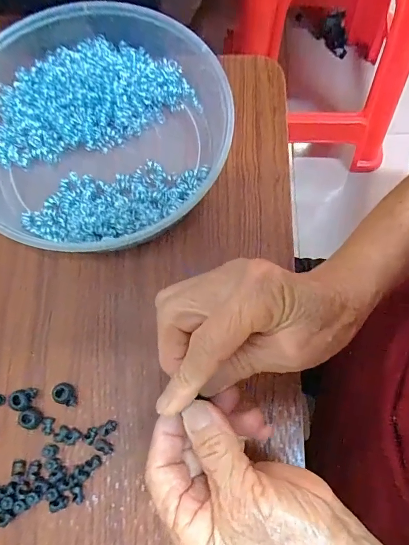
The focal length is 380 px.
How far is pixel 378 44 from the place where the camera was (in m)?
1.113

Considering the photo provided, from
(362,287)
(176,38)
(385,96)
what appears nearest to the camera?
(362,287)

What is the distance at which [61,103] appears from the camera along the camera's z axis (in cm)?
36.7

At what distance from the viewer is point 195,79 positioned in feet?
1.218

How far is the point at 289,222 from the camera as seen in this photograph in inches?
13.05

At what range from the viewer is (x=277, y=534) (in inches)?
6.06

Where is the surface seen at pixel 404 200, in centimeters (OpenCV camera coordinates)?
(14.1, -4.8, 26.5)

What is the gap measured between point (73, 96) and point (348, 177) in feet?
2.670

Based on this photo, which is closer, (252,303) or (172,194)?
(252,303)

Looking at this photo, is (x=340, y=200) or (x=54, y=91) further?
(x=340, y=200)

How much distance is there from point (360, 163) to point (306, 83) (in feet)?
1.096

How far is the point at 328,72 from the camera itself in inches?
45.94

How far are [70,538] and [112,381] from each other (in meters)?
0.118

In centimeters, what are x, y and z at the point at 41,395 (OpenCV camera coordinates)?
(-12.6, 9.9, 29.2)

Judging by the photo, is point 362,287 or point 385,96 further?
point 385,96

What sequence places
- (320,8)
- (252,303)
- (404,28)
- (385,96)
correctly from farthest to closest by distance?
(320,8), (385,96), (404,28), (252,303)

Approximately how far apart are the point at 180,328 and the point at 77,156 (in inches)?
9.20

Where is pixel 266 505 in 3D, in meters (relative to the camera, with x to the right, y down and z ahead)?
(0.029, 0.109, 0.160)

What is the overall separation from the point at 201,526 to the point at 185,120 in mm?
337

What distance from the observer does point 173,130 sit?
1.242 feet

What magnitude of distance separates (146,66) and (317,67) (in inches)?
37.44

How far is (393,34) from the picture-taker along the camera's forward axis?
0.861m

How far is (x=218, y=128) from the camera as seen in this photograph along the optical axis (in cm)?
35.4
